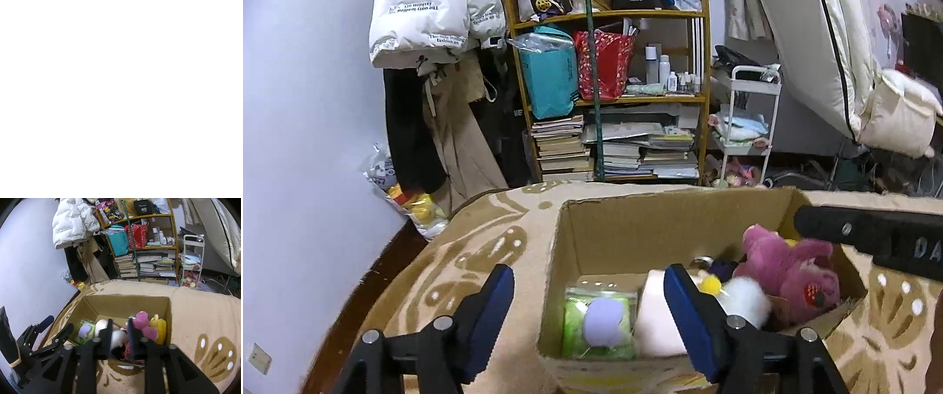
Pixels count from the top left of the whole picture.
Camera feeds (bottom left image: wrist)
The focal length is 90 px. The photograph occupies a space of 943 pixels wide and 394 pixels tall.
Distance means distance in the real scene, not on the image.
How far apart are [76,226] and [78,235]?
0.276 ft

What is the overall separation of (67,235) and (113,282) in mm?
543

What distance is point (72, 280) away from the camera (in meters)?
1.014

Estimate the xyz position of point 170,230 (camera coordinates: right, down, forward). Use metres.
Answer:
(0.555, -0.736, 0.706)

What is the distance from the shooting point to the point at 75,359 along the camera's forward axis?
6.0cm

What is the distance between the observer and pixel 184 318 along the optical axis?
24.1 cm

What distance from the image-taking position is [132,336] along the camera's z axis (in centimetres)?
8.5

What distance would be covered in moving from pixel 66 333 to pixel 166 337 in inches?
7.23

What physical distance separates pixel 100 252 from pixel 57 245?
21.81 inches

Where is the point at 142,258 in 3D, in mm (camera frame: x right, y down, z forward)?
(237, -413, 903)

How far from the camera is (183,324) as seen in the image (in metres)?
0.231

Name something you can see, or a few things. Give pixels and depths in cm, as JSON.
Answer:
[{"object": "white pom-pom", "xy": [119, 337], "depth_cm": 17.0}, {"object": "pink plush", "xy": [143, 323], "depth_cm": 16.9}]

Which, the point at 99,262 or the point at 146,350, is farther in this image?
the point at 99,262

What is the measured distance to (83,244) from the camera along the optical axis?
80.4cm

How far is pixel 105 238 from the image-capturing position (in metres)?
0.957

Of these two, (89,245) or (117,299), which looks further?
(89,245)

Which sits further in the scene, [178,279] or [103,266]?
[103,266]

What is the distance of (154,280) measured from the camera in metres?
0.995
